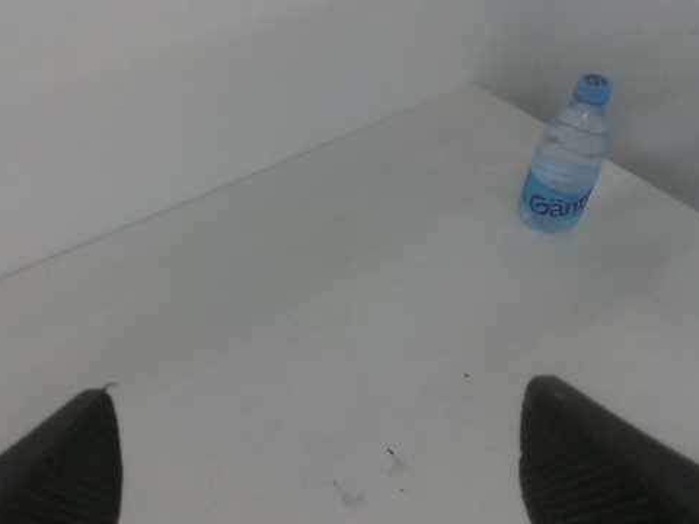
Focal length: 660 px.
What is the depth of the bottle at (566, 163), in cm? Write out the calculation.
Physical size ≈ 16.2 cm
Endpoints: (541, 229), (600, 76)
Apparent size = √((600 - 541)² + (229 - 76)²) = 164 px
Depth = focal length × physical size / apparent size = 660 × 16.2 / 164 = 65.2 cm
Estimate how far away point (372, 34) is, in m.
0.747
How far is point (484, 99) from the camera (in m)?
0.866
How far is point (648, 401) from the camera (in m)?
0.542
